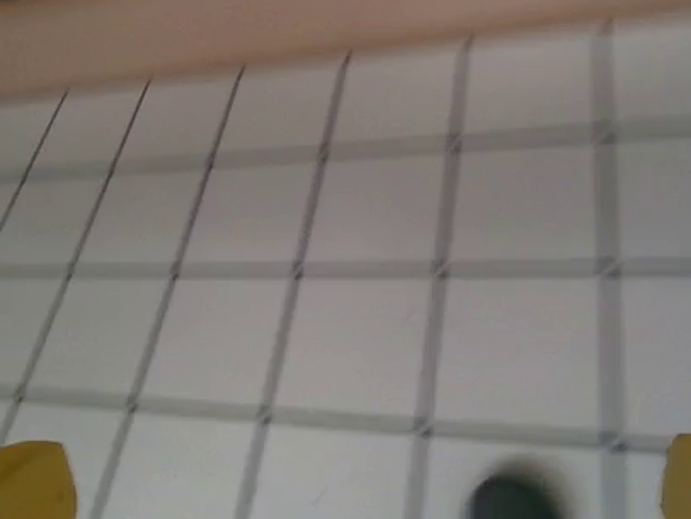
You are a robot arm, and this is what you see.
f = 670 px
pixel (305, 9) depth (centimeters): 52.4
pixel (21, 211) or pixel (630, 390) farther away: pixel (21, 211)
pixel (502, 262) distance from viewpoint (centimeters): 41.5
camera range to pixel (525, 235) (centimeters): 41.8
